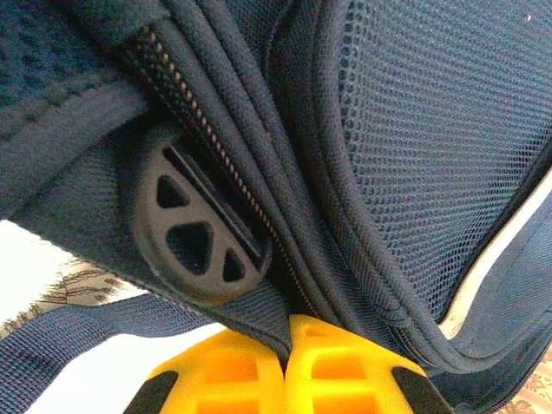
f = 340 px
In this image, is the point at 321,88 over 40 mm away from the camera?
yes
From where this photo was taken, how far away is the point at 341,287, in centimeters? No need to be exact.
Its depth is about 9 cm.
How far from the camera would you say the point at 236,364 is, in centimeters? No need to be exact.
Around 7 cm.
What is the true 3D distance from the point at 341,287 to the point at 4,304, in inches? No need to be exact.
5 in or so.
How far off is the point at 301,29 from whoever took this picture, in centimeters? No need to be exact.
It's 8 cm away.
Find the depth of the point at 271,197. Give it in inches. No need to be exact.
Around 3 in.
